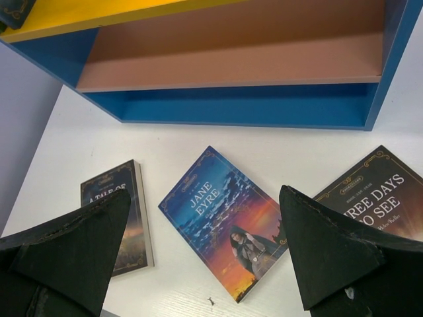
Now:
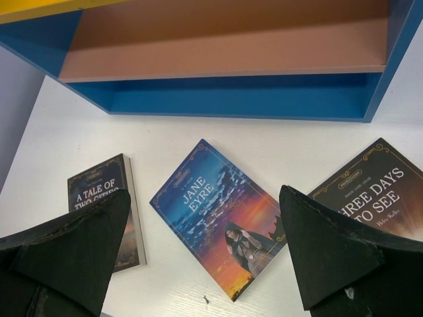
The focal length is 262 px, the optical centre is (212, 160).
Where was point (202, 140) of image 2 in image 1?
[209, 147]
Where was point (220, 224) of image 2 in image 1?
[225, 227]
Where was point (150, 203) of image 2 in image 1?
[158, 206]
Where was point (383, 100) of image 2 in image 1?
[383, 109]
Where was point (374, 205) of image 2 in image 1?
[375, 210]
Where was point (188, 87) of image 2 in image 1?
[197, 97]
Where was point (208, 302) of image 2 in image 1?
[213, 304]
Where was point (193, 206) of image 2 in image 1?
[200, 210]
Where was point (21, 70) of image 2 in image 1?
[40, 81]
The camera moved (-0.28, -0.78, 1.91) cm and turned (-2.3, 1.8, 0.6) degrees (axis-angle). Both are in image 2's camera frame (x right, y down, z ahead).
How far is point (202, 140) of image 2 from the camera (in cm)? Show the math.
Same point in image 1: (209, 147)
Lens distortion: small
Corrected for the turn = (209, 147) rotated by (2.3, -1.8, -0.6) degrees = (201, 136)
Parallax in y = 136 − 140 = -4 px, too small to triangulate
Depth by eye ≈ 44.0 cm
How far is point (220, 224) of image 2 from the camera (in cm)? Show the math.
Same point in image 1: (225, 227)
Lens distortion: small
Corrected for the turn = (225, 227) rotated by (2.3, -1.8, -0.6) degrees = (217, 216)
Parallax in y = 216 − 224 = -8 px, too small to triangulate
Depth by eye ≈ 39.1 cm
